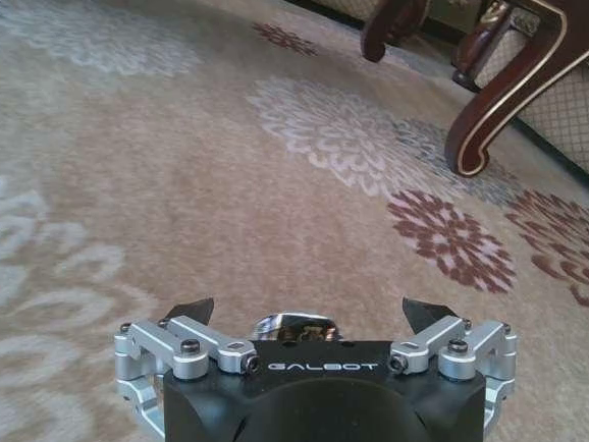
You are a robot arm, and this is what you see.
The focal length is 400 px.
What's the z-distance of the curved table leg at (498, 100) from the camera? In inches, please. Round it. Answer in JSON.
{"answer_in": 28}

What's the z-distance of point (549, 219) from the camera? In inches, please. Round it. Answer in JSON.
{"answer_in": 32}

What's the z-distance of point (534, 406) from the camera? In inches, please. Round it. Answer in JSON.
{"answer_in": 16}

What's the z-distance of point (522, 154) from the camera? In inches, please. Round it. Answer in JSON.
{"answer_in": 45}

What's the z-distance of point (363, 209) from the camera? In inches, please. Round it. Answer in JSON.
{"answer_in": 22}

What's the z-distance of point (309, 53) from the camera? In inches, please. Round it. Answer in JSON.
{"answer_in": 43}

